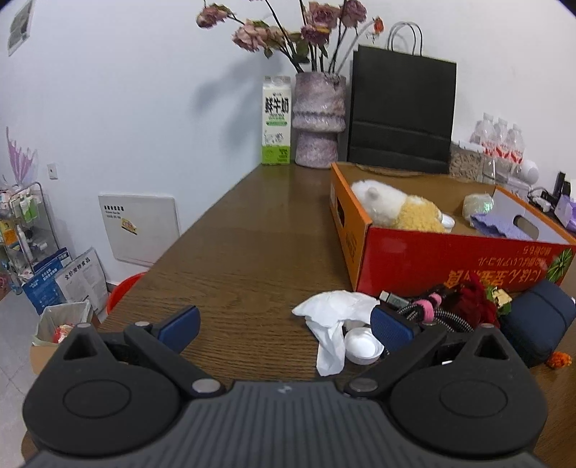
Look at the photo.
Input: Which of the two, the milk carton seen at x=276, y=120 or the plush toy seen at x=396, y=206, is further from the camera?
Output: the milk carton
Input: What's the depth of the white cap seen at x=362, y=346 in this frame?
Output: approx. 175 mm
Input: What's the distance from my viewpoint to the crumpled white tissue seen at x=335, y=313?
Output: approx. 183 mm
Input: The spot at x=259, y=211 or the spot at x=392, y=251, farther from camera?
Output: the spot at x=259, y=211
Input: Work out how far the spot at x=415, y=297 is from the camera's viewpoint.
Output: approx. 228 mm
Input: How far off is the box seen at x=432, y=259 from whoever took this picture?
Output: approx. 205 mm
